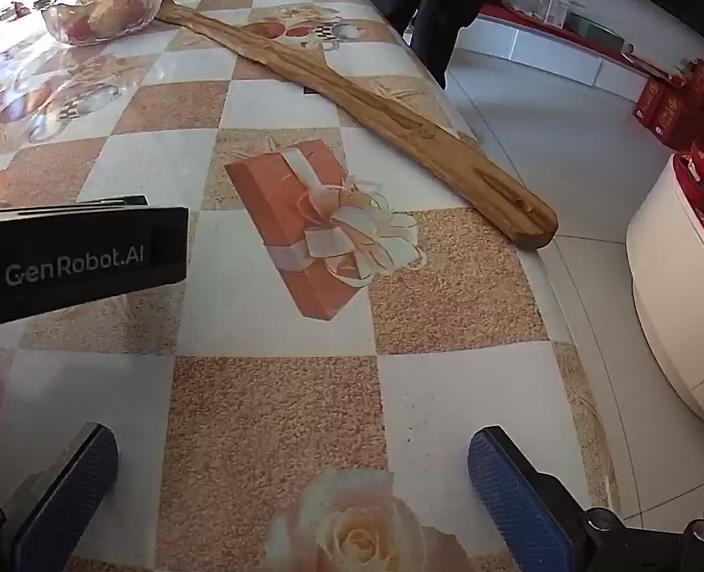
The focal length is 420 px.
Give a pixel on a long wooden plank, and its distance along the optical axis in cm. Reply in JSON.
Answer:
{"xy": [355, 107], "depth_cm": 20.8}

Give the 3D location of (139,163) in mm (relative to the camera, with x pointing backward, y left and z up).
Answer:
(-179, 101, 61)

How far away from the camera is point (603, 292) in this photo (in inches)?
38.29

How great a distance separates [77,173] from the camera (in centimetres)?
17.1

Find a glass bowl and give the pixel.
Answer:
(143, 5)

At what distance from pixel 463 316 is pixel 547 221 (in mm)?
62

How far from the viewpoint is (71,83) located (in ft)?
0.779

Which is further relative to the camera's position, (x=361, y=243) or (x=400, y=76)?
(x=400, y=76)

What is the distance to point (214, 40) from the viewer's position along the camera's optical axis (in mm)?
290

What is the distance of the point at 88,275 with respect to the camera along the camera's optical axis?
0.072m

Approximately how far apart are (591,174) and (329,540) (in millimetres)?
1579

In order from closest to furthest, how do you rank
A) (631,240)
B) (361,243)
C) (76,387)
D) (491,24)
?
(76,387)
(361,243)
(631,240)
(491,24)

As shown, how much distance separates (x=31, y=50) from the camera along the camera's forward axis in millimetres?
294

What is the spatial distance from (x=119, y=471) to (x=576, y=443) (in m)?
0.139

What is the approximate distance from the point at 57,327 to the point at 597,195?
4.923 feet

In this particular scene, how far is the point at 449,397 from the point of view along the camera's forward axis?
124mm

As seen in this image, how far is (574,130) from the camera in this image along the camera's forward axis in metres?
1.521

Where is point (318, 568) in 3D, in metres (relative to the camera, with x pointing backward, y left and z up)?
(-0.089, 0.006, -0.071)

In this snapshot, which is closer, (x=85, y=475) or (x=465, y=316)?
(x=85, y=475)
